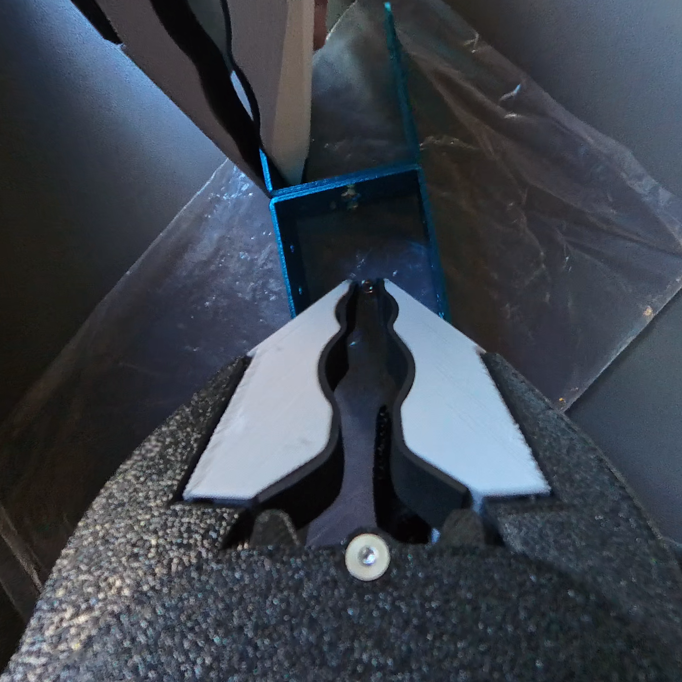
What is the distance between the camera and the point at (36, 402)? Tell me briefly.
Close to 18.2 centimetres.
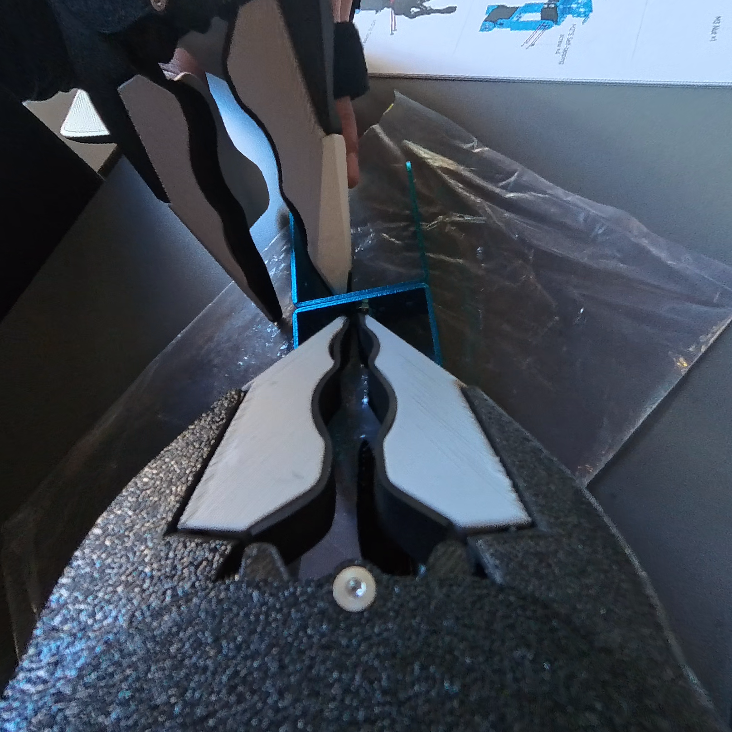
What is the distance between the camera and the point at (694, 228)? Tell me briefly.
Close to 14.6 centimetres.
